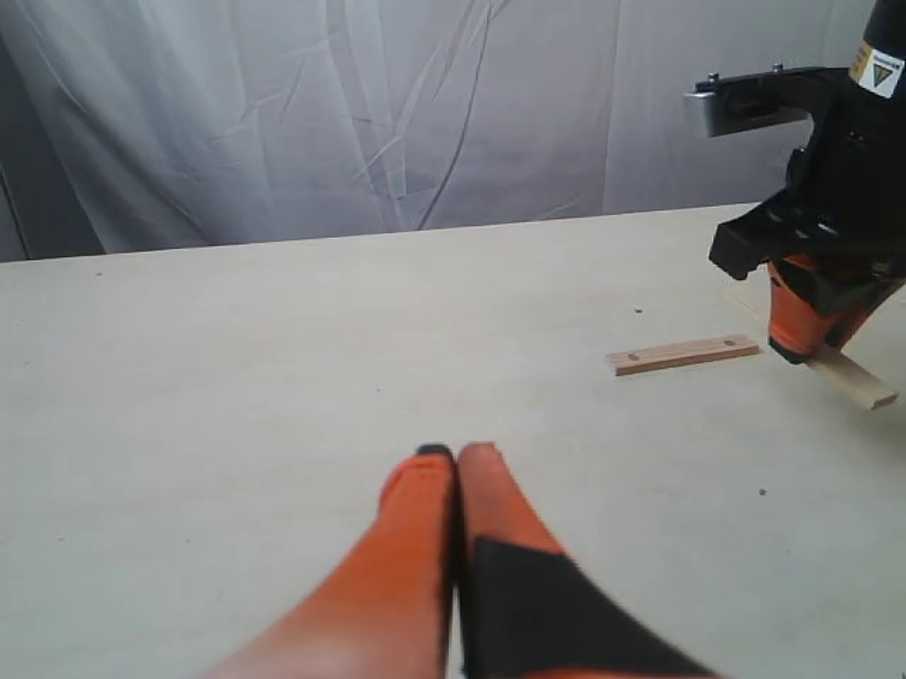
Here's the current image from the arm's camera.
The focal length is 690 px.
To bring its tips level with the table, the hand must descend 19.6 cm.
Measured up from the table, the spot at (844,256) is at 14.0 cm.
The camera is 28.3 cm above the table.
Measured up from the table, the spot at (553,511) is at 0.0 cm.
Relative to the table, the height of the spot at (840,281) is 12.7 cm.
